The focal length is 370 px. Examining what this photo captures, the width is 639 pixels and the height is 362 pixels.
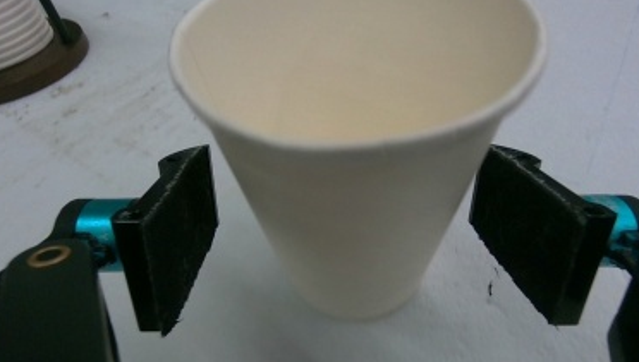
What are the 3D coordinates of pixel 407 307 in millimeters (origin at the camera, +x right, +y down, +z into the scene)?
(30, 43, 127)

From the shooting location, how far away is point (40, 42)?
25.7 centimetres

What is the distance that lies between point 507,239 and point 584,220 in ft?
0.074

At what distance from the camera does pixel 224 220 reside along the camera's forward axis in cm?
15.9

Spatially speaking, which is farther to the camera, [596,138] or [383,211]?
[596,138]

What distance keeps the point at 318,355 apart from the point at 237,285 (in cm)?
4.0

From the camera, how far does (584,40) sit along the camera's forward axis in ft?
0.762

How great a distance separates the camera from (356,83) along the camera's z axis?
0.349ft

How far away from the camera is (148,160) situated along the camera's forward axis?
0.619 ft

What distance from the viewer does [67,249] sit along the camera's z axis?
6.5cm

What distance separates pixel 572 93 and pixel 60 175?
268 millimetres

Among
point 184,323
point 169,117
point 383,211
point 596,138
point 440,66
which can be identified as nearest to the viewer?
point 383,211

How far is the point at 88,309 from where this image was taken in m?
0.052

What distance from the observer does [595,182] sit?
157mm

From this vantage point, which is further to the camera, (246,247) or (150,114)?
(150,114)

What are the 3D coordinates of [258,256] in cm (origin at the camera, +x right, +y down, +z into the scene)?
(-2.4, 3.0, 14.5)

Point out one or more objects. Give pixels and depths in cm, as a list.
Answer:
- cup [359,155]: 5.3 cm

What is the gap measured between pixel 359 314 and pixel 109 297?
0.300ft
